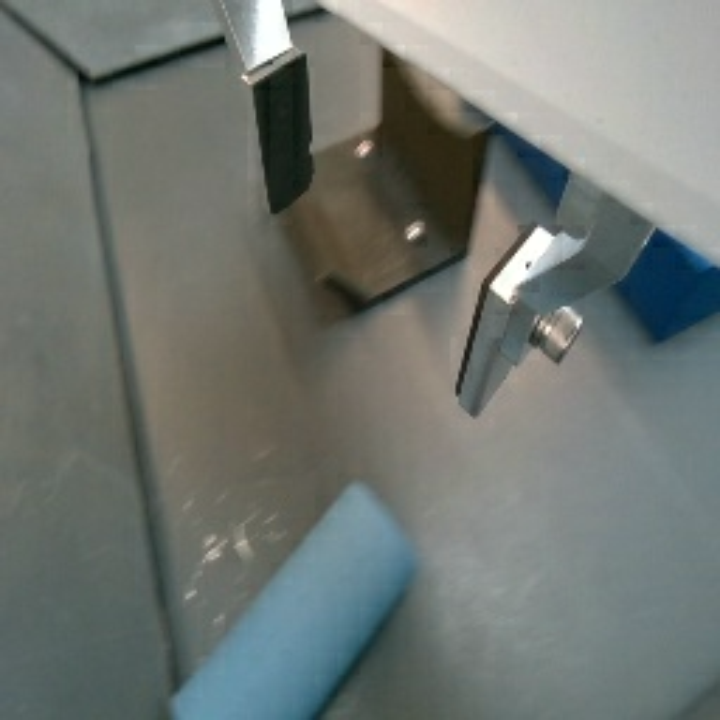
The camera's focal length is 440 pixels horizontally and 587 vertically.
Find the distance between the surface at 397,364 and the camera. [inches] 10 inches.
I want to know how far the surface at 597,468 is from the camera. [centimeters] Estimated at 23 centimeters.
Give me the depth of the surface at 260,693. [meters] It's 0.17 meters away.
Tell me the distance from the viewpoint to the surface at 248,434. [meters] Roughly 0.24 meters from the viewpoint.
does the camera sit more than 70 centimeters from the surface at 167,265 No
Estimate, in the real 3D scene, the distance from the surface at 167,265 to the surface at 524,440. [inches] Approximately 10 inches.
